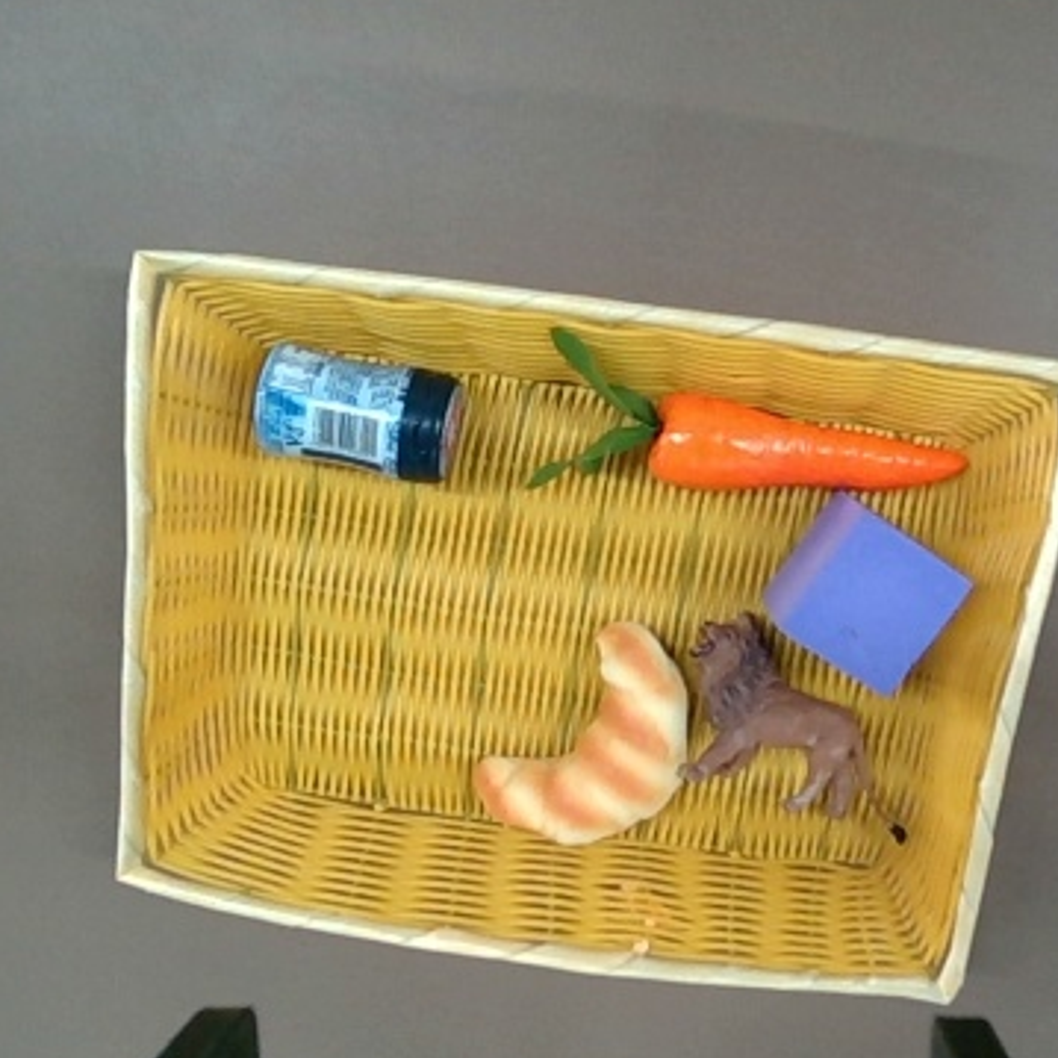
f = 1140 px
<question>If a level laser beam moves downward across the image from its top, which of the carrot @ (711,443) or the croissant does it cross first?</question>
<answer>The carrot.</answer>
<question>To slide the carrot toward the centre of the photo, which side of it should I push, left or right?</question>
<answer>Right.</answer>
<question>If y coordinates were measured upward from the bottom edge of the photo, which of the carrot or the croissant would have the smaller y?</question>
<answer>The croissant.</answer>
